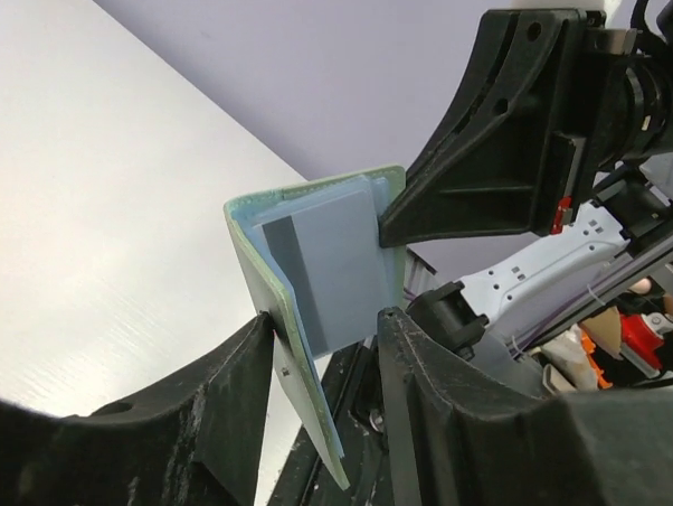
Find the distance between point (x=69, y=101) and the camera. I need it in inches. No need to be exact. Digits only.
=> 21
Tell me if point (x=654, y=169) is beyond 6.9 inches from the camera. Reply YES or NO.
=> YES
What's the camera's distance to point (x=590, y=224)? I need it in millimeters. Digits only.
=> 488
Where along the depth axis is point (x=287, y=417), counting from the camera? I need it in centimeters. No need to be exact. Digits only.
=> 43
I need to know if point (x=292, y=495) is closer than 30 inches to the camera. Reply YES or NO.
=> YES
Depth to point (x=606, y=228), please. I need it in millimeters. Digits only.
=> 480
